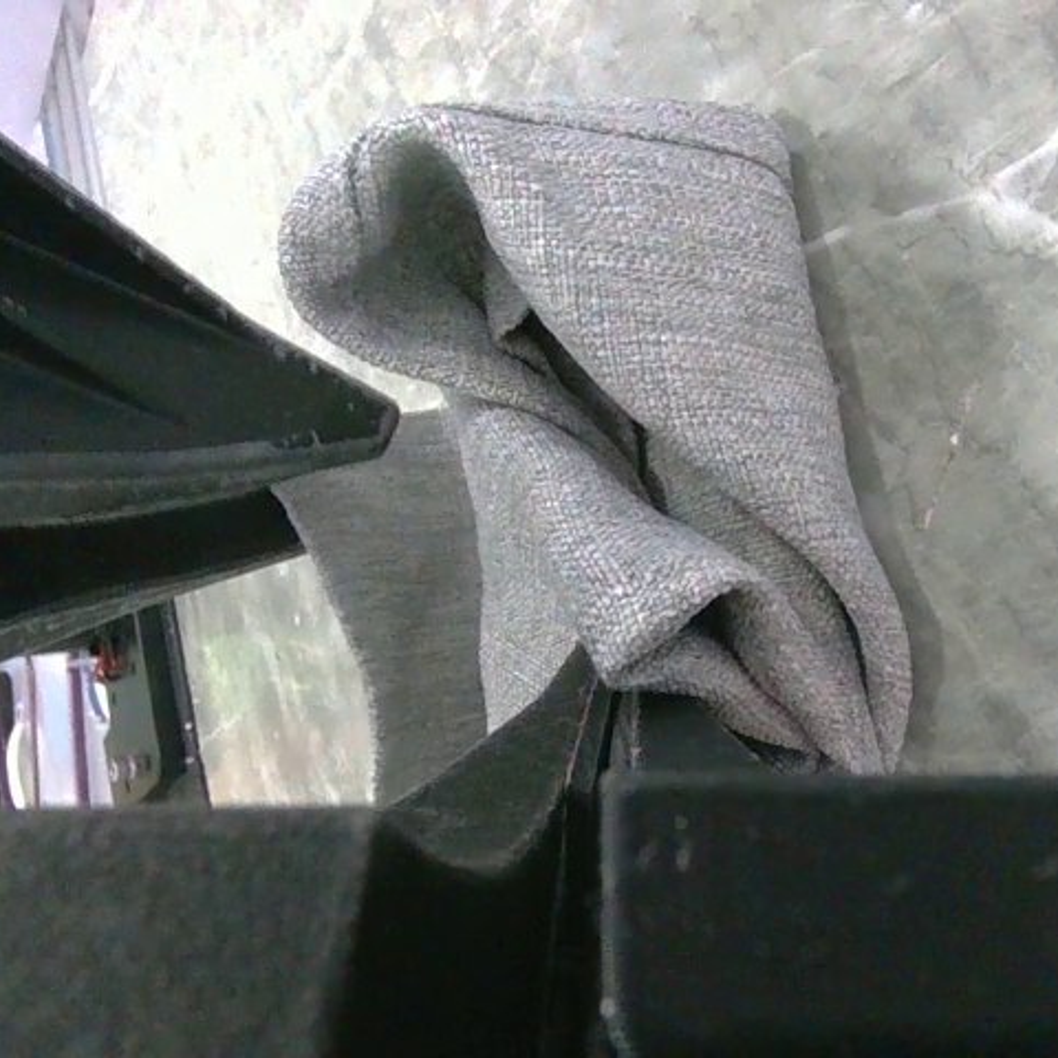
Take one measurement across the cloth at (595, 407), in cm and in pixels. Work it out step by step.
Physical size ≈ 7.0 cm
Endpoints: (595, 104), (595, 662)
Size in the image = 662 - 104 = 558 px
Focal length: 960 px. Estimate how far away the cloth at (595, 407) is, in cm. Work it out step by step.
Distance from the camera = focal length × physical size / size in the image = 960 × 7.0 / 558 = 12.0 cm
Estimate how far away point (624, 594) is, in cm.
10.8
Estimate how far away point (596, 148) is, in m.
0.119
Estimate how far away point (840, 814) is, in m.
0.033
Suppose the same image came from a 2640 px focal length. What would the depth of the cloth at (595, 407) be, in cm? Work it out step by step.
Distance from the camera = focal length × physical size / size in the image = 2640 × 7.0 / 558 = 33.1 cm
